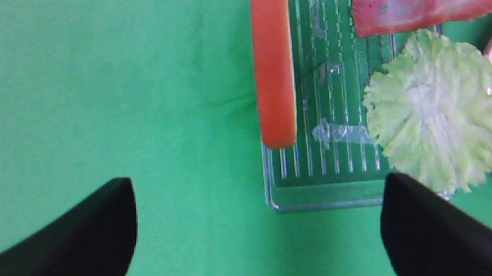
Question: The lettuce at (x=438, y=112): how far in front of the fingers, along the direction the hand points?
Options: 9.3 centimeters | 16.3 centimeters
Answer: 16.3 centimeters

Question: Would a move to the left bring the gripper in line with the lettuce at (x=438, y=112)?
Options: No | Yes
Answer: No

